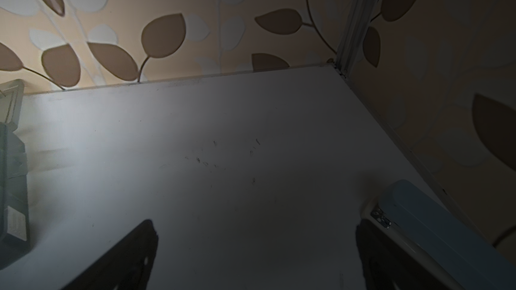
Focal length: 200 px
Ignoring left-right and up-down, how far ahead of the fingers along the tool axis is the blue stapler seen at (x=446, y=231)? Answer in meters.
Something like 0.064 meters.
